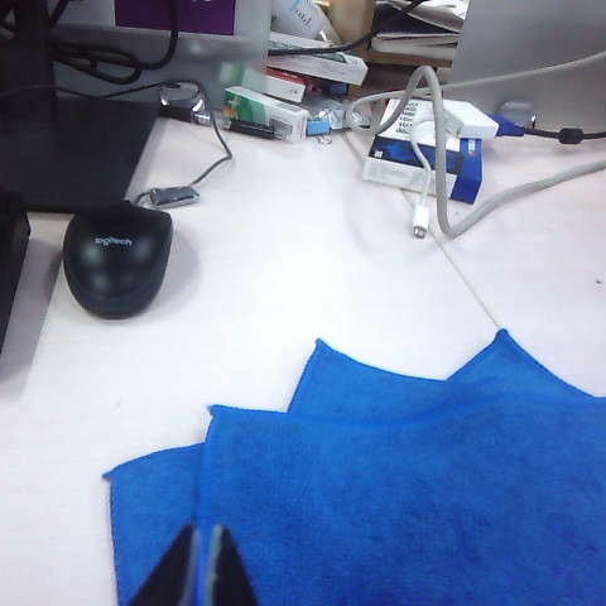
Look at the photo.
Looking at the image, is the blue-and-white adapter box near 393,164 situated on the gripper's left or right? Right.
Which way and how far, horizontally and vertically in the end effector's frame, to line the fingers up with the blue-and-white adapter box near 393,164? 115 millimetres right and 51 millimetres down.
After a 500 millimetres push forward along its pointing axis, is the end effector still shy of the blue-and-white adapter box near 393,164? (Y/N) N.
